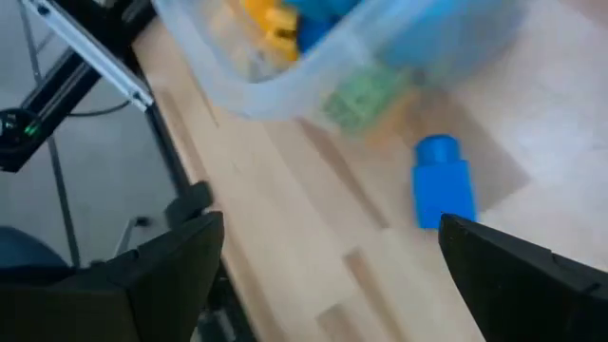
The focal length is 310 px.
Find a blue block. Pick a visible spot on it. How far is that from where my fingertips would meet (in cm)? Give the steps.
Where the fingertips would meet: at (334, 225), depth ~ 10.9 cm
Blue block: at (440, 172), depth ~ 18.8 cm
Ahead = object depth - fingertip depth = 18.8 - 10.9 = 7.9 cm
Right of the fingertips ~ 7.2 cm
Down from the fingertips ~ -1.9 cm
Straight-line distance = sqrt(ahead**2 + right**2 + down**2) = sqrt(7.9**2 + 7.2**2 + (-1.9)**2) = 10.9 cm
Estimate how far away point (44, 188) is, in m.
1.99
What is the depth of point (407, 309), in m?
0.21
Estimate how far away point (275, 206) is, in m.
0.27
